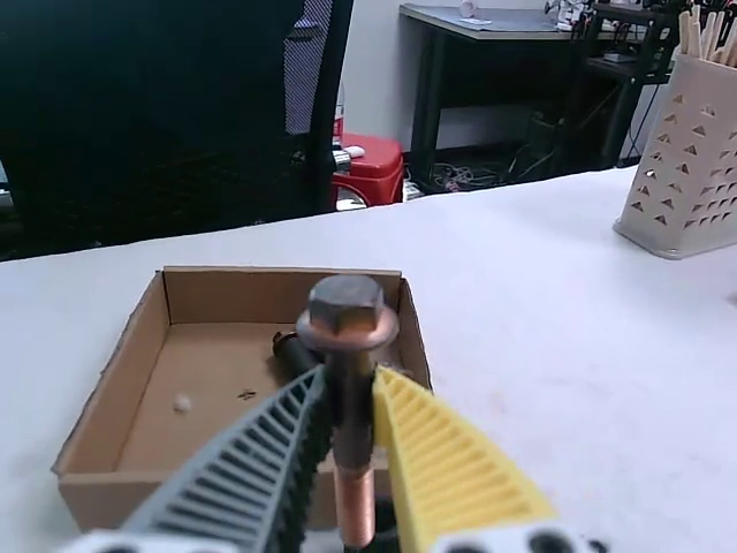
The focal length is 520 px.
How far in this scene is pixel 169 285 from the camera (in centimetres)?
30.8

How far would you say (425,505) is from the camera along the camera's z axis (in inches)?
3.41

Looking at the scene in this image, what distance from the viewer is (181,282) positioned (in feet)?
1.01

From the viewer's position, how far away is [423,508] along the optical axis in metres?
0.09
